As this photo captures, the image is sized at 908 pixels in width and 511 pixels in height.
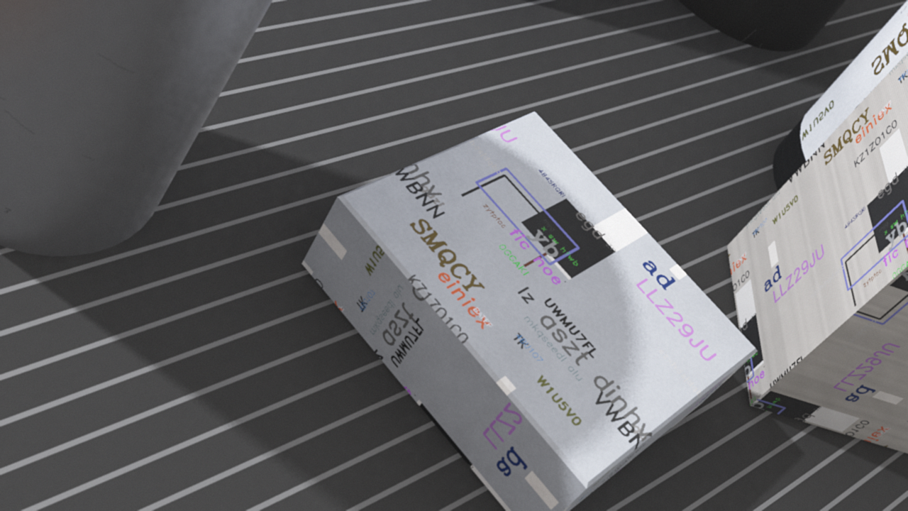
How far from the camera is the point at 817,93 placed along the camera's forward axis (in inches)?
16.99

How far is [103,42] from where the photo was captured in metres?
0.21

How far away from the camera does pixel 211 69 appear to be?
227 millimetres

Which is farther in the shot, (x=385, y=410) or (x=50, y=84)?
(x=385, y=410)

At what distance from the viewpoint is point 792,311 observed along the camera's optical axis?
0.31m

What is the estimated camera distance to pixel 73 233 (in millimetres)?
255

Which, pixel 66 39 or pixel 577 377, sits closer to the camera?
pixel 66 39

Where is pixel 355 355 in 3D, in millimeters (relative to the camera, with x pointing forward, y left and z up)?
(278, 22, -23)

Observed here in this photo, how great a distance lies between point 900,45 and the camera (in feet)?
1.13

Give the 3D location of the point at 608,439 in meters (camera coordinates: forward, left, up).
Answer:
(0.257, -0.033, -0.039)

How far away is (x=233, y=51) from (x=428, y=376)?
0.09 m

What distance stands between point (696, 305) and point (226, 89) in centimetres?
13.0

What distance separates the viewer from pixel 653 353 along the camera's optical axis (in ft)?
0.92

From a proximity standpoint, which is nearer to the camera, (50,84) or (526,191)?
(50,84)

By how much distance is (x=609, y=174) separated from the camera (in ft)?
1.17

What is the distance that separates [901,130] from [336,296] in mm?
141

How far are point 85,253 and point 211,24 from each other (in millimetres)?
76
